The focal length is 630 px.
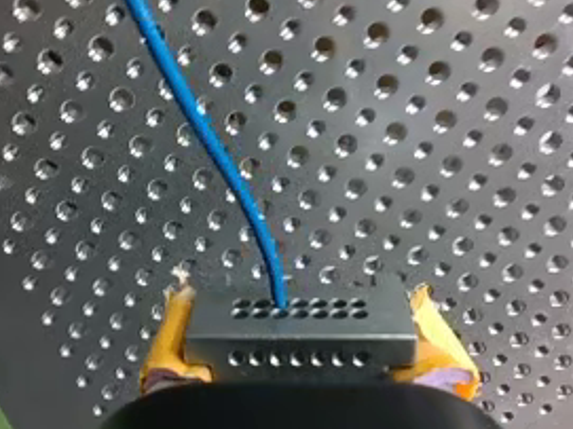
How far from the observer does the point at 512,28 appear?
242 millimetres

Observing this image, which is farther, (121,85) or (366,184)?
(366,184)

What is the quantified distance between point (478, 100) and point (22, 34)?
0.17m

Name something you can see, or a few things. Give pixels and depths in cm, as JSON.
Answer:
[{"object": "connector", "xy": [301, 351], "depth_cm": 11.2}]

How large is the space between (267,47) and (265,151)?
0.136 feet

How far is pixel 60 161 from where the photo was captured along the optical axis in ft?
0.84

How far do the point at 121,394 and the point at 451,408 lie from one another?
0.879 ft

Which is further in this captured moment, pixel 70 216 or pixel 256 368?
pixel 70 216

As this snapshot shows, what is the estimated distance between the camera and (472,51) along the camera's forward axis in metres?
0.24

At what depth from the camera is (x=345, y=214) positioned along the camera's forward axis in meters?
0.27

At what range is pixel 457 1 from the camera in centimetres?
23.3

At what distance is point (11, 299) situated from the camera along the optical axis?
28.9 centimetres

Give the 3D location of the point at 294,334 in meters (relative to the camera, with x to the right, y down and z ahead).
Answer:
(0.001, 0.021, 0.111)

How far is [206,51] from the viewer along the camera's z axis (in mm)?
239

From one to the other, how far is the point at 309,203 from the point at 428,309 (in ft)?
0.49

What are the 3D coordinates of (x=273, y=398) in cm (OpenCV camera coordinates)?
(-0.2, 2.3, 8.1)

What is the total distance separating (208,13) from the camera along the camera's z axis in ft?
0.77

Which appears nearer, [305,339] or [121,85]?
[305,339]
